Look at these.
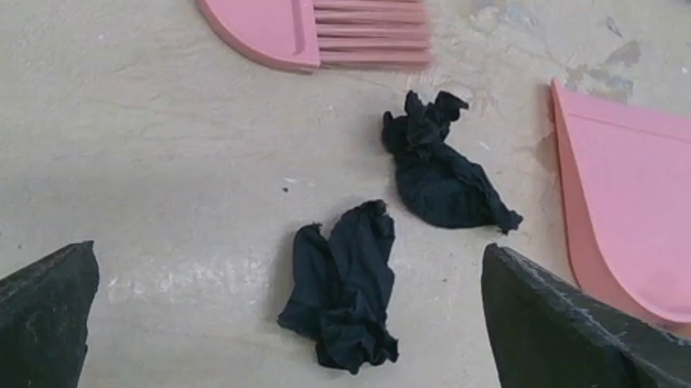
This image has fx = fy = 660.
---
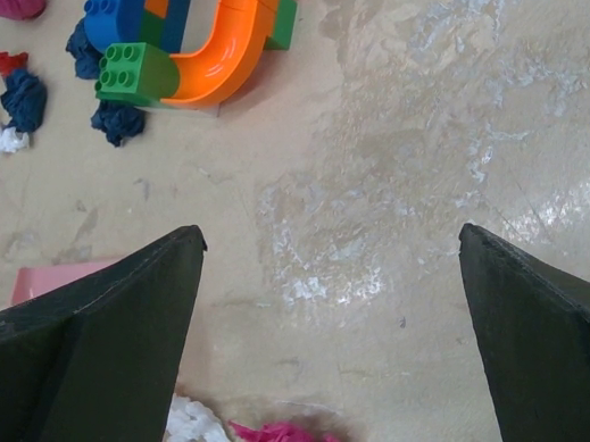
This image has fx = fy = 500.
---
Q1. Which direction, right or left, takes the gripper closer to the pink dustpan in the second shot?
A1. Left.

